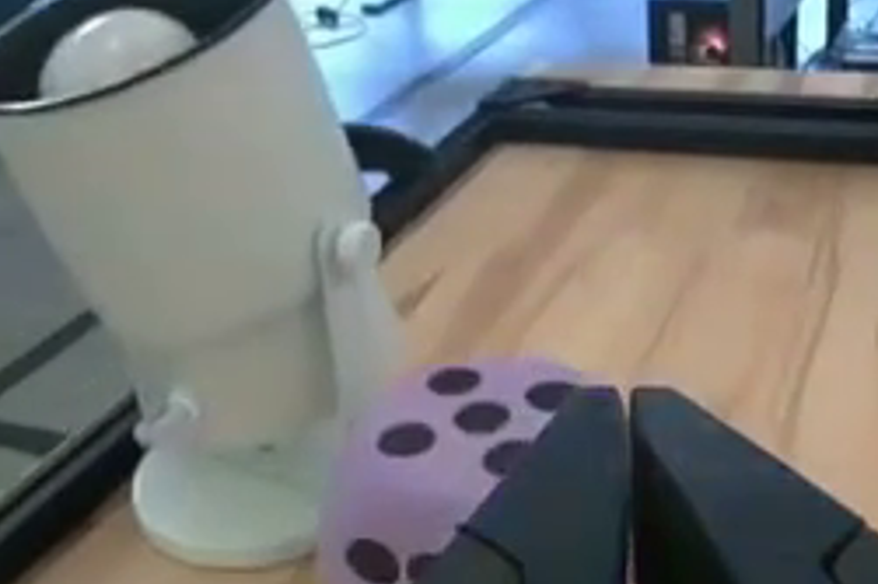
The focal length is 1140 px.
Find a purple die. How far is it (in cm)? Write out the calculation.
Pixel: (449, 424)
Edges: (322, 575), (505, 362)
Apparent size = √((505 − 322)² + (575 − 362)²) = 281 px
Physical size ≈ 8.3 cm
Distance from the camera = focal length × physical size ÷ apparent size = 1140 × 8.3 ÷ 281 = 33.7 cm
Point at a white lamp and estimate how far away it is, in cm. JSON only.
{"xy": [148, 99], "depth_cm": 32.2}
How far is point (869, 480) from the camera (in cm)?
42.1
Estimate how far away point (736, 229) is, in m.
0.630
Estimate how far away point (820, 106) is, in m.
0.749
